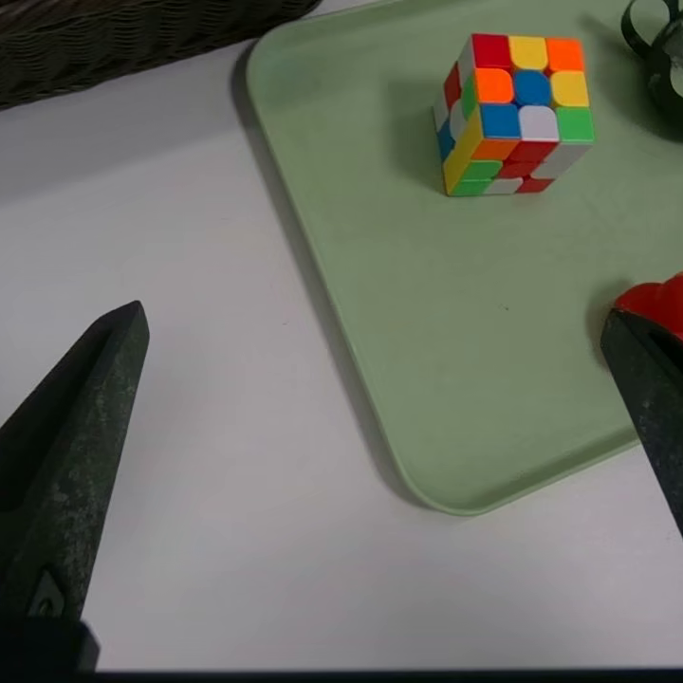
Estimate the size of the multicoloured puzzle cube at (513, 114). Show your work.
Physical span ≈ 7.5 cm
Opposite edges: (509, 35), (517, 192)
Apparent span = √((517 − 509)² + (192 − 35)²) = 157 px
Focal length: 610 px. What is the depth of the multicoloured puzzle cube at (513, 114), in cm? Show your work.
Depth = focal length × physical span ÷ apparent span = 610 × 7.5 ÷ 157 = 29.1 cm
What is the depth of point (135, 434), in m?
0.278
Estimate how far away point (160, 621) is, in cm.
26.3
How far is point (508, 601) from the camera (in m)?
0.284
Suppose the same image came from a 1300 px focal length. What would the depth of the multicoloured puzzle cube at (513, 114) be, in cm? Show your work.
Depth = focal length × physical span ÷ apparent span = 1300 × 7.5 ÷ 157 = 62.1 cm
